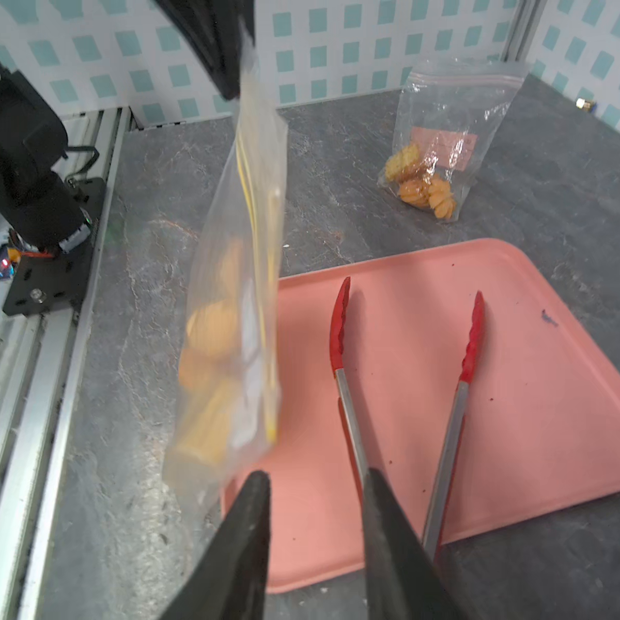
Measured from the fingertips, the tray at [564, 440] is 239 mm away.
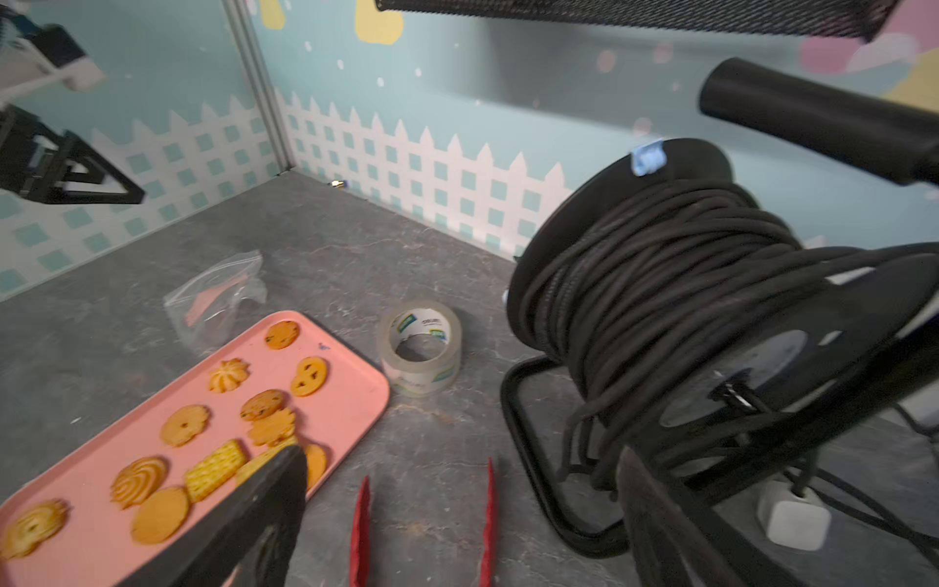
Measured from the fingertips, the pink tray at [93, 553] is 400 mm away.
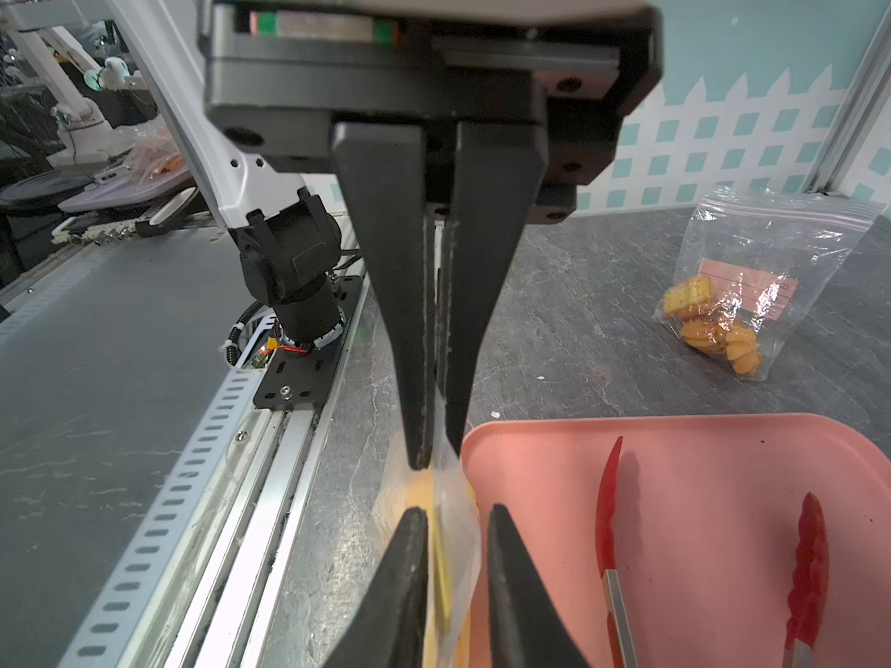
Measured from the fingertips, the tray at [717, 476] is 270 mm away.
